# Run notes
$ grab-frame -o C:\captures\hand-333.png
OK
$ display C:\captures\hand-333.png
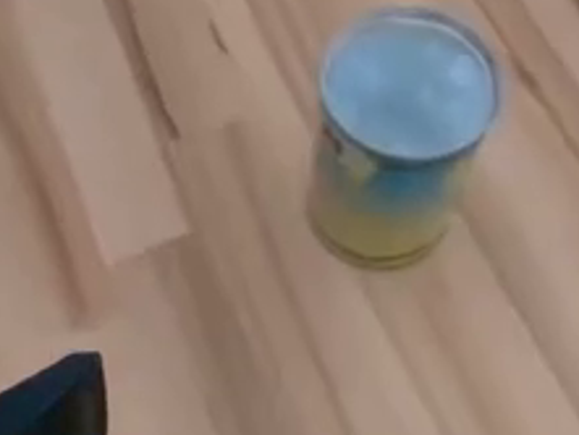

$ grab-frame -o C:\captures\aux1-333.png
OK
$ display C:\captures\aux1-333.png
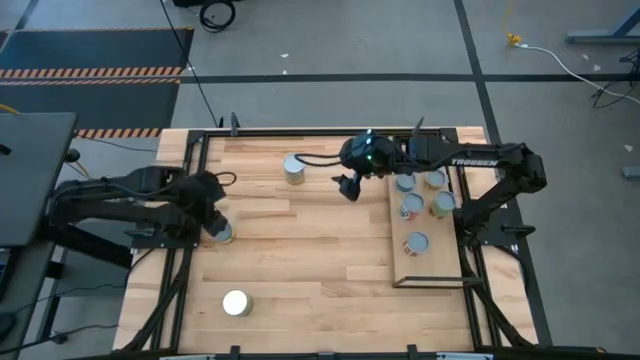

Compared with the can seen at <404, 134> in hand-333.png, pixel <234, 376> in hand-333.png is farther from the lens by 5.4 cm.
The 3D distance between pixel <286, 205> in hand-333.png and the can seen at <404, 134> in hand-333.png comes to 10.5 cm.
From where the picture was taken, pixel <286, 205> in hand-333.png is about 40.2 cm away.
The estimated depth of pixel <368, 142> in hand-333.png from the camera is 30.7 cm.
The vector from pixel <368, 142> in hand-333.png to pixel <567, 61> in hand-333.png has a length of 18.9 cm.
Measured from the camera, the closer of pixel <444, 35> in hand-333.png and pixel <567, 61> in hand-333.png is pixel <444, 35> in hand-333.png.
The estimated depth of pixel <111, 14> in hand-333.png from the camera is 45.3 cm.
